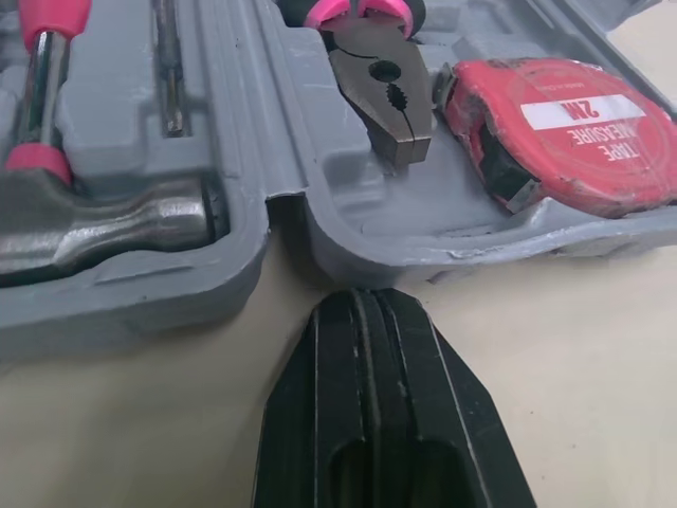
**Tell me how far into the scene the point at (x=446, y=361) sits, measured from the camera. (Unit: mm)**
Estimated at 70 mm.

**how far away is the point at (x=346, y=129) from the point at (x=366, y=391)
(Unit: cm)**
Somewhere around 6.2 cm.

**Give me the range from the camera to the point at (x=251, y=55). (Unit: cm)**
I'd estimate 11.0 cm.

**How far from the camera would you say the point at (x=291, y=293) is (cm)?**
Depth: 9.5 cm.

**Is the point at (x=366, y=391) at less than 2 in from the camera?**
nope

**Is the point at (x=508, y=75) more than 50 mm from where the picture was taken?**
yep

